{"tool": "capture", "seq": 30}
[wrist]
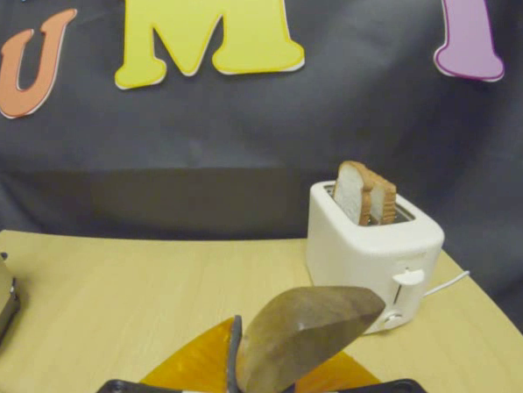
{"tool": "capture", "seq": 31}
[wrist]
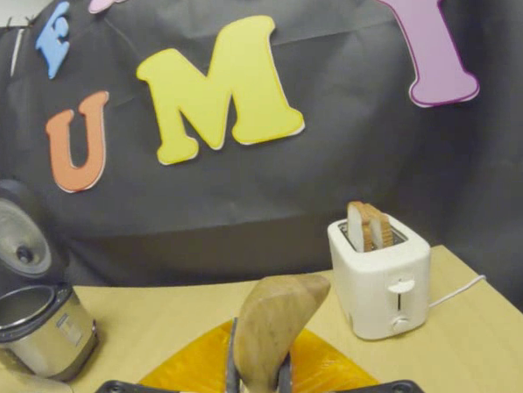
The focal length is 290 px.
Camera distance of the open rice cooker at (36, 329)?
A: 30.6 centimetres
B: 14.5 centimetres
A
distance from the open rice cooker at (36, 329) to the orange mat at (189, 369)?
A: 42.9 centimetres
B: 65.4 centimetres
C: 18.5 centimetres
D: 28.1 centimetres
A
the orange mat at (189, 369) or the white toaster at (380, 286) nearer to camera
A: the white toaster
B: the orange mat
B
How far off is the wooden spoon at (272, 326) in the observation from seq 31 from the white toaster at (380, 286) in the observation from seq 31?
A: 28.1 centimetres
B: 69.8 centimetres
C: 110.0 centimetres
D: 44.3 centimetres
A
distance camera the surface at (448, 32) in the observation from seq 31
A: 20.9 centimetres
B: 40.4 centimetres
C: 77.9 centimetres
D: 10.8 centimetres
B
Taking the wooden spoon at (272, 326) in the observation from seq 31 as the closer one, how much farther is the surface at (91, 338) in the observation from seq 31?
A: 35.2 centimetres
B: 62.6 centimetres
A
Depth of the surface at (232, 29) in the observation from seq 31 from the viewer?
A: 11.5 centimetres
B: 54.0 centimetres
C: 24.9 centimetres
B
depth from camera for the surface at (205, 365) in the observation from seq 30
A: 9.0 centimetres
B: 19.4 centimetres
A
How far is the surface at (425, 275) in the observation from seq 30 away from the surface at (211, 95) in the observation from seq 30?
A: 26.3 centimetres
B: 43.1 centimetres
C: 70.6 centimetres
B
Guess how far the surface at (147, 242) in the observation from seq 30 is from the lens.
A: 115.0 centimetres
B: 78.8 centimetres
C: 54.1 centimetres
C
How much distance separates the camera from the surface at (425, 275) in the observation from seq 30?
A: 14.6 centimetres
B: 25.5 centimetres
B
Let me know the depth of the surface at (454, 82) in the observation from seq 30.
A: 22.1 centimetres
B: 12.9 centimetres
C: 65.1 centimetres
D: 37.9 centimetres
D
